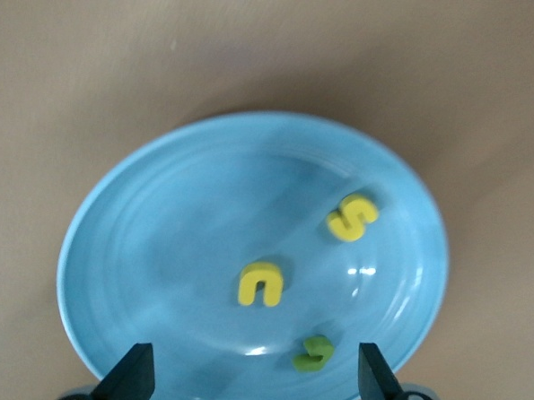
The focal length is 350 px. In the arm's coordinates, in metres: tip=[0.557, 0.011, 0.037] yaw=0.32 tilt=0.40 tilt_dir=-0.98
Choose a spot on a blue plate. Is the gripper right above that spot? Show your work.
Blue plate: at (231, 192)
Spot straight below the gripper: (253, 298)
Gap right in the image ≈ -0.007 m
Gap up in the image ≈ 0.064 m
Image right, in the arm's axes = (cos(yaw), sin(yaw)) = (cos(0.32), sin(0.32)) = (0.949, 0.315)
Image up, in the arm's axes = (-sin(yaw), cos(yaw)) = (-0.315, 0.949)
Move = gap right · image right + gap up · image up = -0.007 · (0.949, 0.315) + 0.064 · (-0.315, 0.949) = (-0.027, 0.059) m
New position = tip + move = (0.557, 0.011) + (-0.027, 0.059) = (0.530, 0.070) m
Distance to move = √((-0.027)² + 0.059²) = 0.065 m
Lined up (within 0.02 m)? 0.065 ≥ 0.02, so no
